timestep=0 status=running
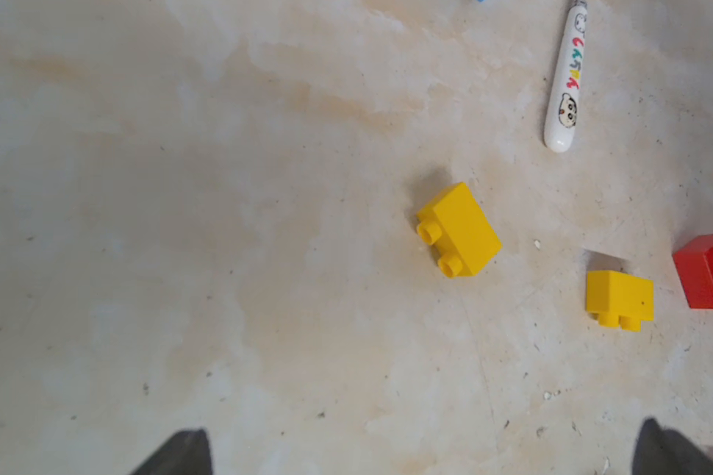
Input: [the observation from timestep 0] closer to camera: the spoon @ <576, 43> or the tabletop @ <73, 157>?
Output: the tabletop
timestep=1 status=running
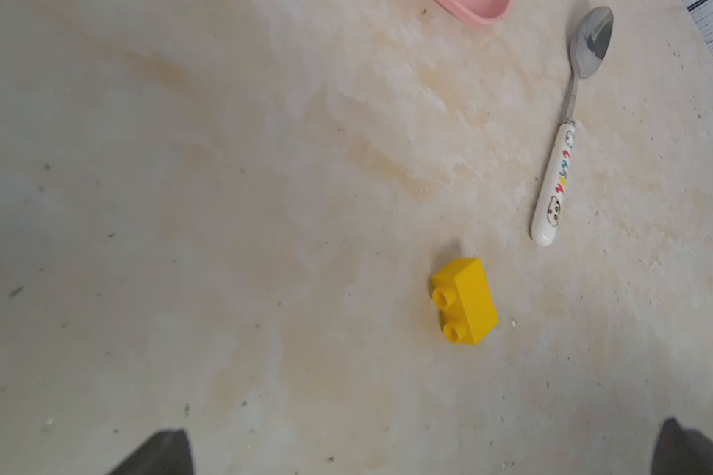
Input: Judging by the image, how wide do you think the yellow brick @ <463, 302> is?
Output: approximately 2.5 cm
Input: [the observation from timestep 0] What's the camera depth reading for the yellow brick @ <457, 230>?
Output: approximately 20.1 cm
